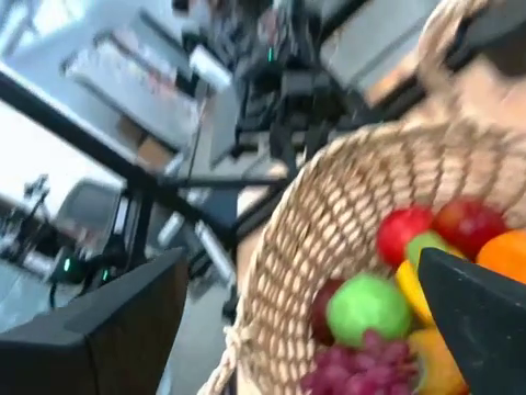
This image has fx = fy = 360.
To line the gripper up with the green apple, it needs to move 77 millimetres right.
The vertical component of the grapes's offset from the gripper axis, in the wrist image, is 181 millimetres down.
Measured against the claw, the grapes lies right.
